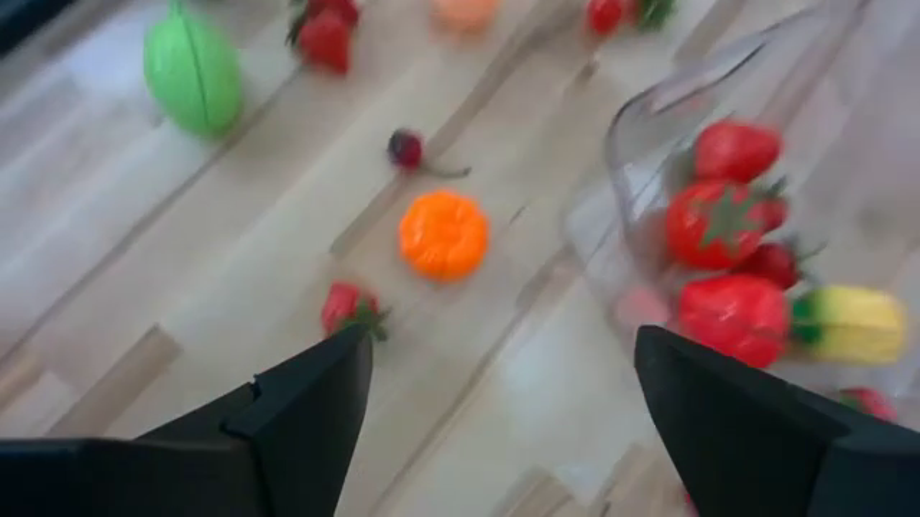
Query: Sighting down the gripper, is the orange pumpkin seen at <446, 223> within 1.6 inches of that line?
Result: yes
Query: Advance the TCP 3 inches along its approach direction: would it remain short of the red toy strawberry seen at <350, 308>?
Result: yes
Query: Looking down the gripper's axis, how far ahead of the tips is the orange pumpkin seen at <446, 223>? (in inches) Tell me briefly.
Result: The orange pumpkin seen at <446, 223>: 6.1 inches.
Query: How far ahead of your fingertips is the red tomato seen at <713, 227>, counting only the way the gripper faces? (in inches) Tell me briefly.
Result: Estimated 6.3 inches.
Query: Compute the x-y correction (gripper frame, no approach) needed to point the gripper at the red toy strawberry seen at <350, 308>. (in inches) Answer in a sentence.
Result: It's 2.9 inches left and 2.1 inches down.
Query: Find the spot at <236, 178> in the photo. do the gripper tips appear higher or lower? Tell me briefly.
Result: The gripper tips are lower in the photo.
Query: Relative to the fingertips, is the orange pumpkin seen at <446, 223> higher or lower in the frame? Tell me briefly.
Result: The orange pumpkin seen at <446, 223> is higher in the frame.
